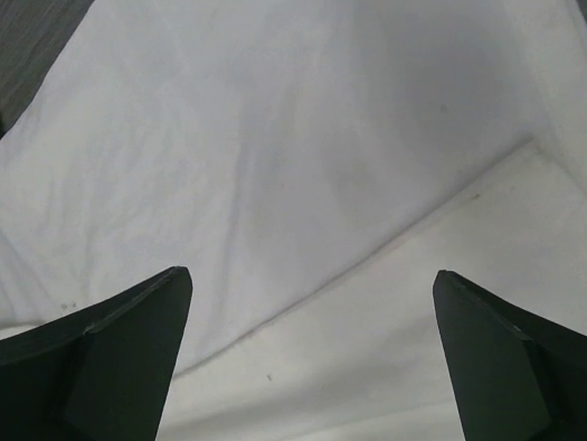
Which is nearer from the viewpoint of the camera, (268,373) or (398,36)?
(398,36)

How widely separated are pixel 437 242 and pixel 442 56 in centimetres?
8.9

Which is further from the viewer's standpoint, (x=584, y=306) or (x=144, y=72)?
(x=144, y=72)

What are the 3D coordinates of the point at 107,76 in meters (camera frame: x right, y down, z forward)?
(-0.125, -0.097, 0.302)

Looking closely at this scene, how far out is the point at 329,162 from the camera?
0.780 ft

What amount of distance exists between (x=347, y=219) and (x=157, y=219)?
0.15m

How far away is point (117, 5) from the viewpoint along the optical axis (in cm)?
28.2

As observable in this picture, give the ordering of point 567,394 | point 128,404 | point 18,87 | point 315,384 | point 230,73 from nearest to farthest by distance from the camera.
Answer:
point 567,394 → point 128,404 → point 230,73 → point 315,384 → point 18,87

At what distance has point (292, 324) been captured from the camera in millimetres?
279

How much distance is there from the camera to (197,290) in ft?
1.03

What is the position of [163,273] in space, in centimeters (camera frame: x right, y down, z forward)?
(-4.0, 1.6, 13.7)

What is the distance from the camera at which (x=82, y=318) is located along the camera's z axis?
0.10m

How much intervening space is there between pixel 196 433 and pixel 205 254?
16.5 cm

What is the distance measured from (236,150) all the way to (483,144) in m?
0.14

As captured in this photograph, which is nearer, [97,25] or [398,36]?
[398,36]

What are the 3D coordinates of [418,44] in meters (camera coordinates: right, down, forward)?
(0.058, -0.081, 0.200)

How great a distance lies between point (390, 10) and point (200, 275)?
20.5 centimetres

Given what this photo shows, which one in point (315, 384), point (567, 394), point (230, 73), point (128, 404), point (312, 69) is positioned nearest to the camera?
point (567, 394)

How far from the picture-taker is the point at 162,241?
319 millimetres

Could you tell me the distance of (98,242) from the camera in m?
0.35

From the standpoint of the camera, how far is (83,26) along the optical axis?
30.1 centimetres

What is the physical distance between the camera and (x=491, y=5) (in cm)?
18.2

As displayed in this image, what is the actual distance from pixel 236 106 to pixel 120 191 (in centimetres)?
12.5
